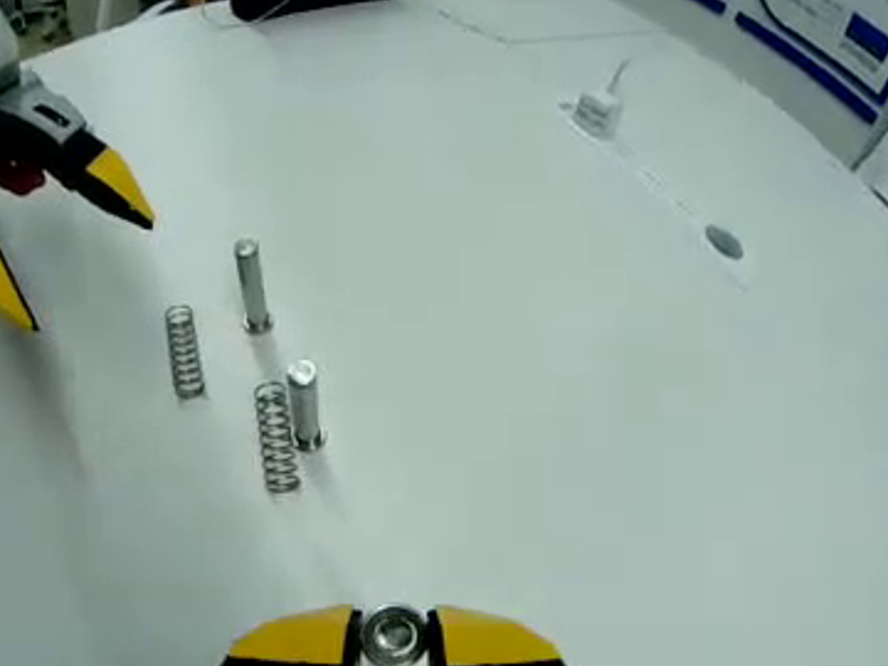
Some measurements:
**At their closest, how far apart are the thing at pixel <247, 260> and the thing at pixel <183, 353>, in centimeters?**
2.7 cm

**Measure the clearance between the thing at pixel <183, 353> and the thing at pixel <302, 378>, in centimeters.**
5.5 cm

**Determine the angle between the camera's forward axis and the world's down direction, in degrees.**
39 deg

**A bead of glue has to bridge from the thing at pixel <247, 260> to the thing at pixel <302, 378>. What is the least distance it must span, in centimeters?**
6.4 cm

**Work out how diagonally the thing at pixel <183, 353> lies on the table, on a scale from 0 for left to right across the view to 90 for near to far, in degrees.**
67 deg

